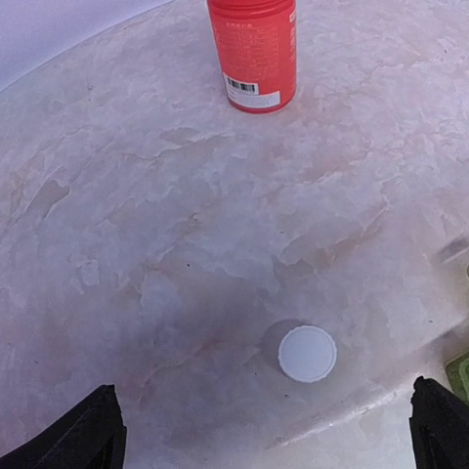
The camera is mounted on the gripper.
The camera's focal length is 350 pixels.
the white cap at (x=307, y=351) width across = 2.9 cm
